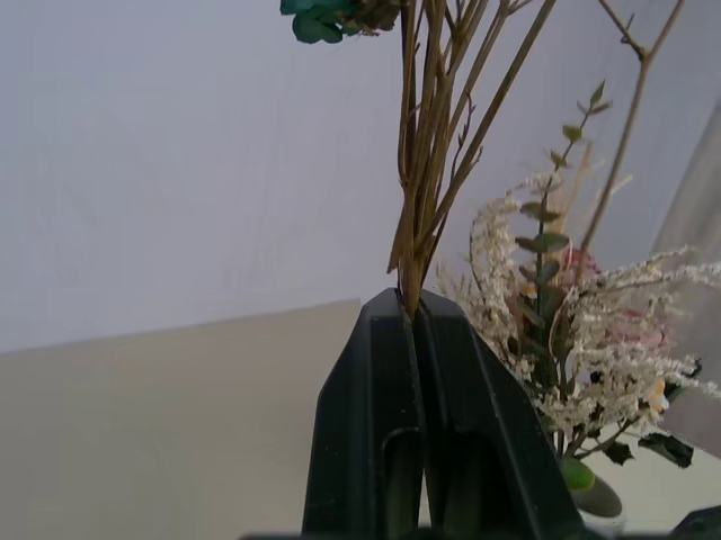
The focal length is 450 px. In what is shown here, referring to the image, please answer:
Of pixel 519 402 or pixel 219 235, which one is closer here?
pixel 519 402

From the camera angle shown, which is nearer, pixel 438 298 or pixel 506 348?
pixel 438 298

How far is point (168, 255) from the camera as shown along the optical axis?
0.561 metres

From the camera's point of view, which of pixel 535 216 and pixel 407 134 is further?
pixel 535 216

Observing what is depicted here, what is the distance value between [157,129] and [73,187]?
10.8 cm

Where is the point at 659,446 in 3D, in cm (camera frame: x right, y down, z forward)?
(15.9, 9.3, 23.3)

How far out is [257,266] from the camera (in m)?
0.671

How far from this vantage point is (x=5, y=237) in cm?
42.8

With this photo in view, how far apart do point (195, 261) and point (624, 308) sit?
1.696 feet

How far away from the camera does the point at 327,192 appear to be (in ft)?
2.362

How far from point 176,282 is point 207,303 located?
0.201ft

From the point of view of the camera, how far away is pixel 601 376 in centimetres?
21.3

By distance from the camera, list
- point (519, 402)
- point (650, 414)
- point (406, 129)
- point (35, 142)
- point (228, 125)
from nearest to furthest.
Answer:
1. point (519, 402)
2. point (406, 129)
3. point (650, 414)
4. point (35, 142)
5. point (228, 125)

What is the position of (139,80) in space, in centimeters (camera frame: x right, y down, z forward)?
(-23.5, -20.4, 46.7)

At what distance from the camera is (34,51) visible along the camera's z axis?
1.306 ft

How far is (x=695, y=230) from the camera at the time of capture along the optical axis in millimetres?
1175

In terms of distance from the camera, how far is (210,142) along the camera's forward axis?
0.548 m

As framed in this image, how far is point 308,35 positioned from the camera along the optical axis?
10.6 cm

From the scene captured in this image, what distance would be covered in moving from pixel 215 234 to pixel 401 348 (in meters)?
0.567

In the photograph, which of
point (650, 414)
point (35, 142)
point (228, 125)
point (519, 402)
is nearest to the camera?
point (519, 402)

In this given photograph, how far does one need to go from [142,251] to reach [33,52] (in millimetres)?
224

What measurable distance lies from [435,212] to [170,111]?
0.504m

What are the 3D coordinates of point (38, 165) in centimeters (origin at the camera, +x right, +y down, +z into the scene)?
(-31.5, -10.4, 42.9)
